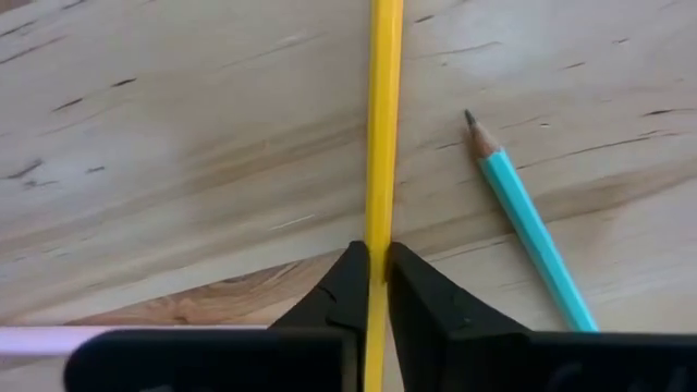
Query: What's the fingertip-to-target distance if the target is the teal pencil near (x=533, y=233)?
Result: 45 mm.
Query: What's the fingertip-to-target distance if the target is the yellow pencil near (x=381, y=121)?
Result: 43 mm.
